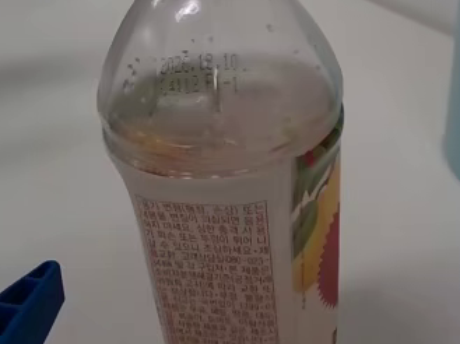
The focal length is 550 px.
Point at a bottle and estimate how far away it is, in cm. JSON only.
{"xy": [227, 196], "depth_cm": 13.2}
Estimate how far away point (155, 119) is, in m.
0.128
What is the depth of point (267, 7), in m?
0.130
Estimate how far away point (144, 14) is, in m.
0.132
